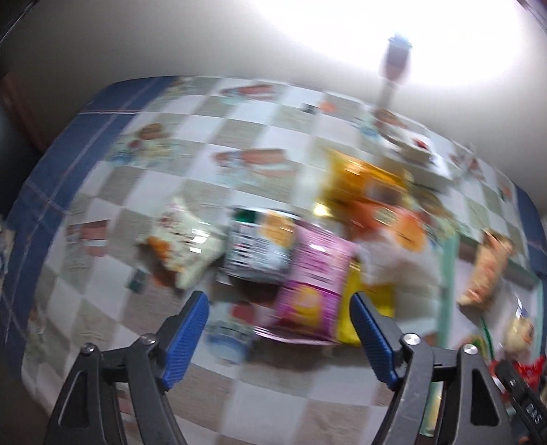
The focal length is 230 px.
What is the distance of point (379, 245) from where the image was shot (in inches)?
6.73

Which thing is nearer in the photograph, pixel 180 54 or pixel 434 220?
pixel 434 220

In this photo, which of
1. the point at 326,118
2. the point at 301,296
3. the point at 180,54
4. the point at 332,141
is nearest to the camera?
the point at 301,296

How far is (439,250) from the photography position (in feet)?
0.717

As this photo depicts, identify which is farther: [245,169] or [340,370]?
[245,169]

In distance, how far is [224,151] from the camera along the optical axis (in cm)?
27.4

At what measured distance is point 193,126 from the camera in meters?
0.300

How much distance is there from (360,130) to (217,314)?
1.036 ft

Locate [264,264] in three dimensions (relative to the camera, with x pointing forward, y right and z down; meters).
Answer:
(0.183, -0.007, 0.035)

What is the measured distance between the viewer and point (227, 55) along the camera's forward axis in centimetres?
33.9

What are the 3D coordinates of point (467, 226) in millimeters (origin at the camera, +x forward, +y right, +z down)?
(236, 281, 1)

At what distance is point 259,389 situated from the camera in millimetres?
154

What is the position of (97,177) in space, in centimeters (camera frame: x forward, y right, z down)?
(25.7, -26.4, -7.1)

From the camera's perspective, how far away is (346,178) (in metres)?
0.213

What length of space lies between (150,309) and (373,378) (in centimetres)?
22.3

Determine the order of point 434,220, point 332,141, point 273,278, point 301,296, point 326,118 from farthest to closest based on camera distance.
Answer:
point 326,118, point 332,141, point 434,220, point 273,278, point 301,296

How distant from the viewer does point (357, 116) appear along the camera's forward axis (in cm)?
32.1

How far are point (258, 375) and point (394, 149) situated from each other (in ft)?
0.978

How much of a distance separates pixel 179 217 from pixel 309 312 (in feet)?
0.488

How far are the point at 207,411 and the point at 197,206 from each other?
0.209 metres

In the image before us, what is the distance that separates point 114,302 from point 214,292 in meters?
0.116

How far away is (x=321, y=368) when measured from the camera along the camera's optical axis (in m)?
0.164

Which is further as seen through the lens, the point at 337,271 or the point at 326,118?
the point at 326,118
